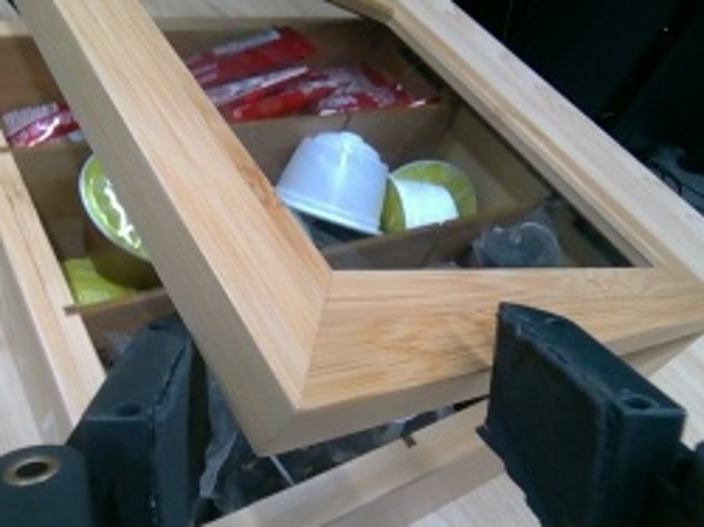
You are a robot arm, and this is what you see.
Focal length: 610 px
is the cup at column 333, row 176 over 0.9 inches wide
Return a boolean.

True

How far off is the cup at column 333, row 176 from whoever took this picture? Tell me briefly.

The camera is 9 inches from the cup at column 333, row 176.

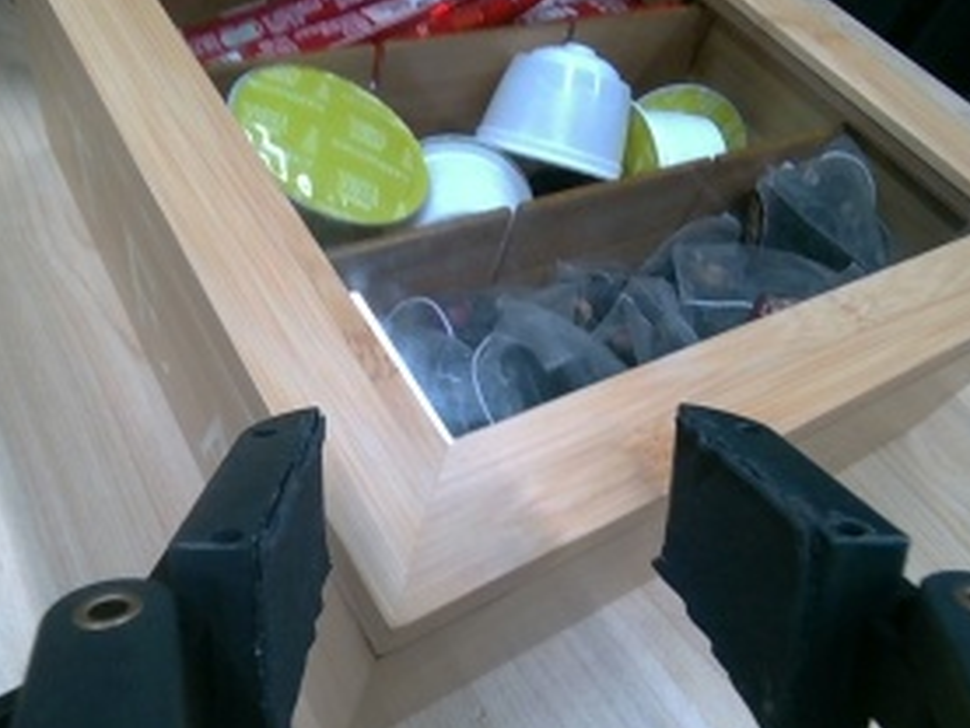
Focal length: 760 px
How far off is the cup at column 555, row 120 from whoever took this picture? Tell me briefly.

The camera is 9 inches from the cup at column 555, row 120.

